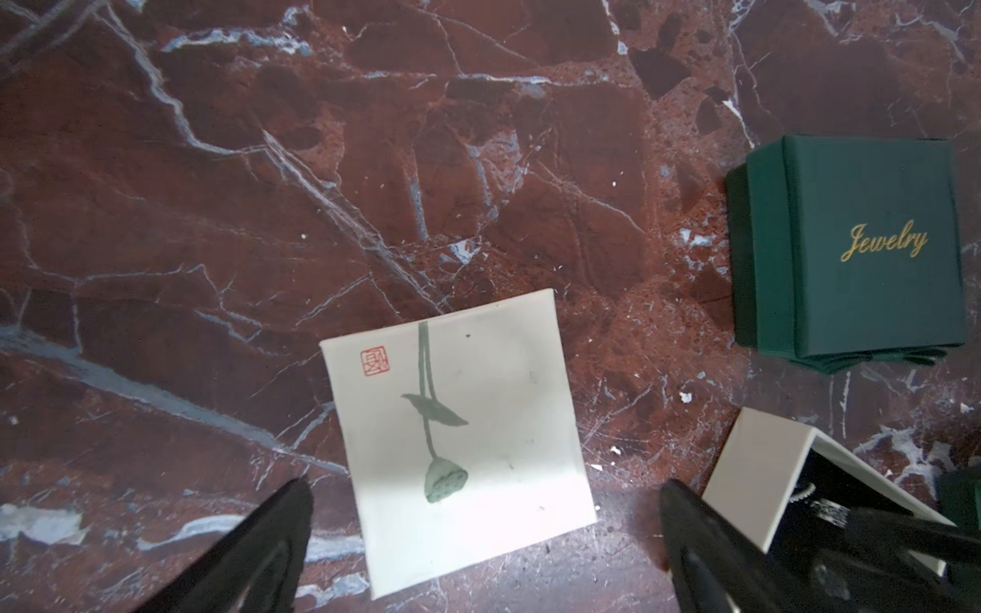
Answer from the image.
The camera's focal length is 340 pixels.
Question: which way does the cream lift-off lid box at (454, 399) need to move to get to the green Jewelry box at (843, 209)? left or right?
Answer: Right.

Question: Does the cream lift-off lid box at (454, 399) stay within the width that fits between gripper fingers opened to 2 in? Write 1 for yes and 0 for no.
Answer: 0

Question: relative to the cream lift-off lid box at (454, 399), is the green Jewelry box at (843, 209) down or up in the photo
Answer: Up.

